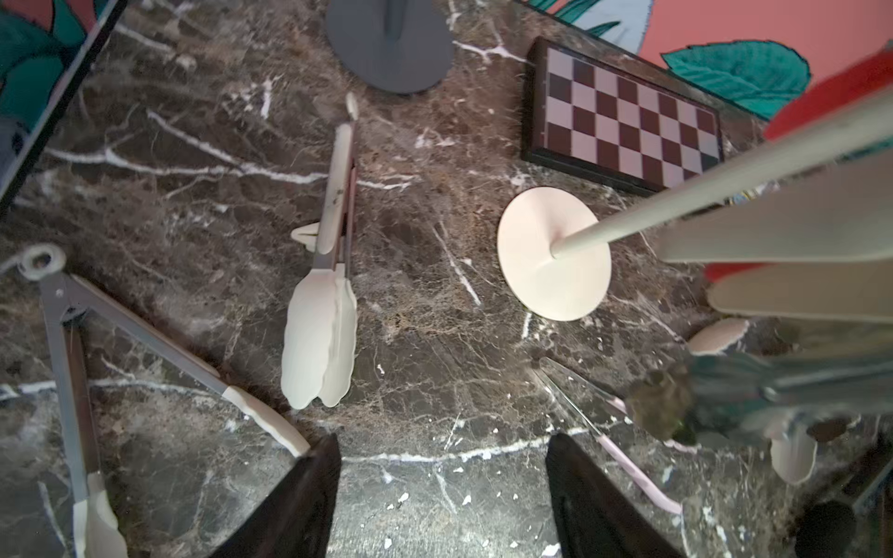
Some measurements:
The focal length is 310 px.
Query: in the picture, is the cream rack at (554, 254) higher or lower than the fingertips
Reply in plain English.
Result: The cream rack at (554, 254) is higher in the picture.
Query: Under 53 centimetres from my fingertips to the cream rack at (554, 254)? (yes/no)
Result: yes
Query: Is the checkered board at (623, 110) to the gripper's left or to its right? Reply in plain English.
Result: The checkered board at (623, 110) lies to the gripper's right.
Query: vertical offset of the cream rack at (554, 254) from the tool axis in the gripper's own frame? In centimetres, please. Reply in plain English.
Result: In the tool frame, the vertical correction needed to align with the cream rack at (554, 254) is 4.7 centimetres down.
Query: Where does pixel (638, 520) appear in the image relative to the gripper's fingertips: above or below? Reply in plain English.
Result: Pixel (638, 520) appears below the gripper's fingertips in the image.
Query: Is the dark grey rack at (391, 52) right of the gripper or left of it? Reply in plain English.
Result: Measured against the claw, the dark grey rack at (391, 52) lies left.
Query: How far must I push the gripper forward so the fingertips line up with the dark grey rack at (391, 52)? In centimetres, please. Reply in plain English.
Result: Ignoring sideways offset, the dark grey rack at (391, 52) is ahead of the fingertips along the gripper's pointing direction by 33.7 centimetres.
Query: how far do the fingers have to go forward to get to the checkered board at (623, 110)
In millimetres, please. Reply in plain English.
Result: Depth-wise, along the approach, the checkered board at (623, 110) lies in front of the fingers by 356 millimetres.
